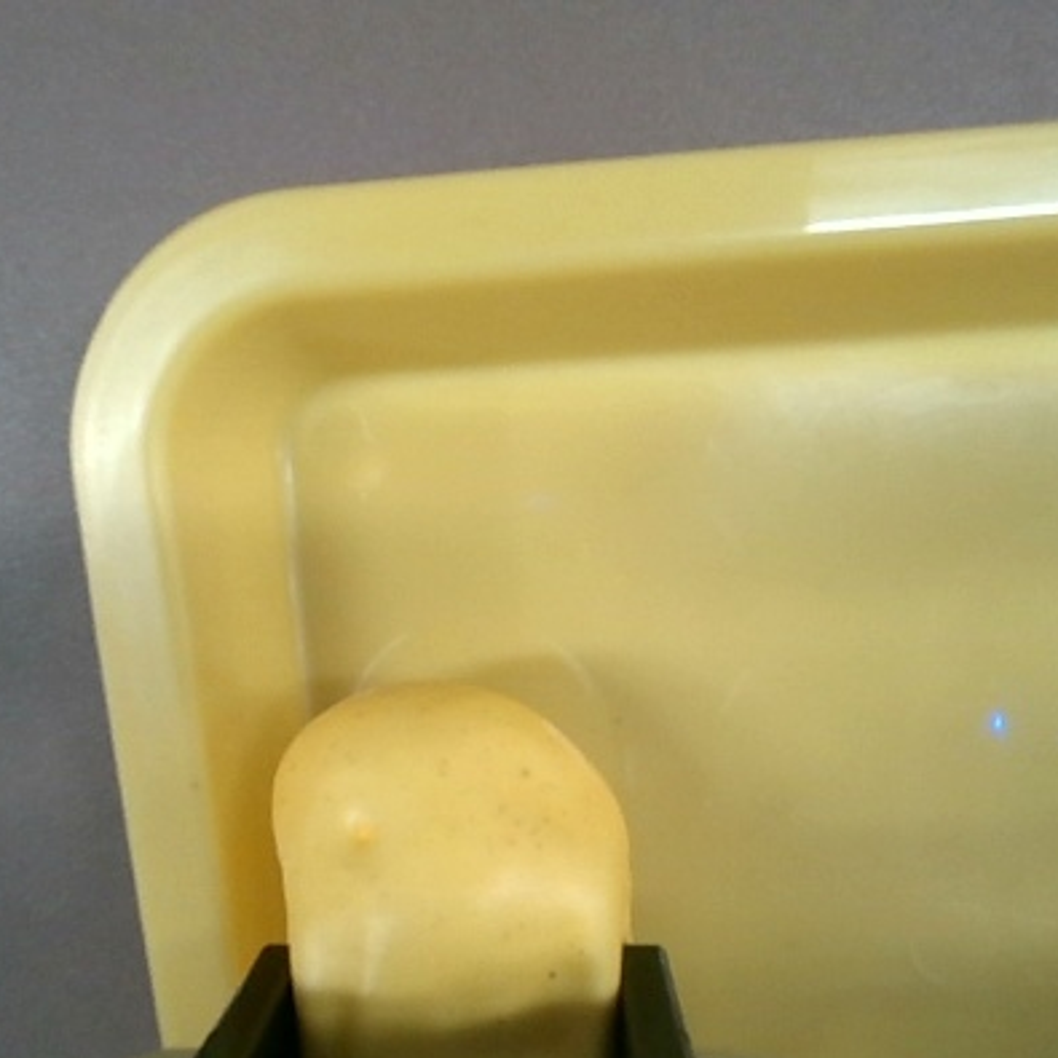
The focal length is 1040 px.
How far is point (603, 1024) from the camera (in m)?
0.136
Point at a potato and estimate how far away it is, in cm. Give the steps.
Pixel: (451, 842)
Edges: (298, 988), (616, 979)
Size in pixels = sqrt((616 - 298)^2 + (988 - 979)^2) = 318 px
Physical size ≈ 4.2 cm
Depth = focal length * physical size / size in pixels = 1040 * 4.2 / 318 = 13.7 cm
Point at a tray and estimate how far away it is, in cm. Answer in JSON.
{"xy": [903, 494], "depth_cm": 18.5}
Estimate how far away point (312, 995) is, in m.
0.136
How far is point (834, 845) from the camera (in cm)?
19.7
